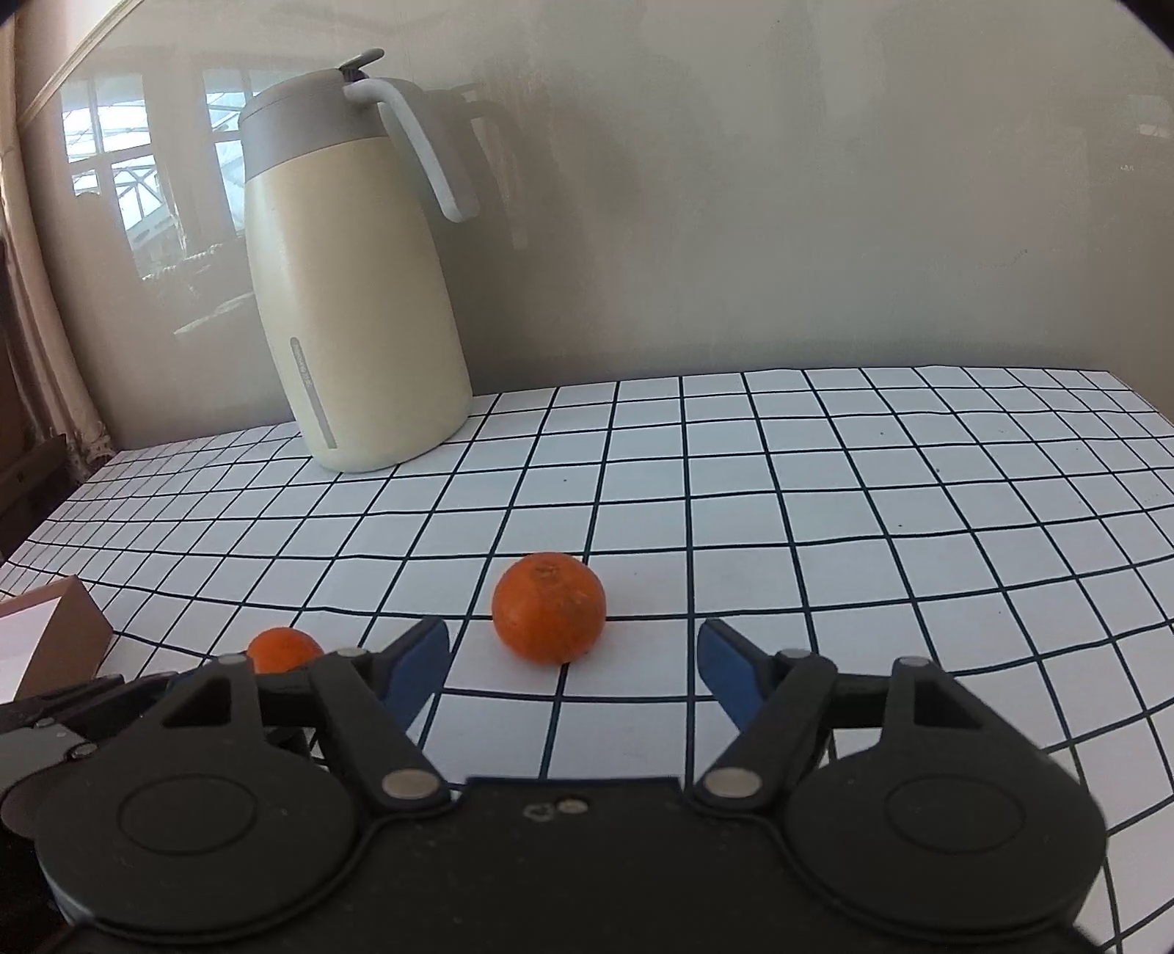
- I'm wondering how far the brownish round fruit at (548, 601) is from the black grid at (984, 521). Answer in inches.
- 8.3 in
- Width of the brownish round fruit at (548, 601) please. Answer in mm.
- 41 mm
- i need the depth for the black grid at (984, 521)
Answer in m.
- 0.212 m
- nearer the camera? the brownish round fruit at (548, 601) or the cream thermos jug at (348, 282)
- the brownish round fruit
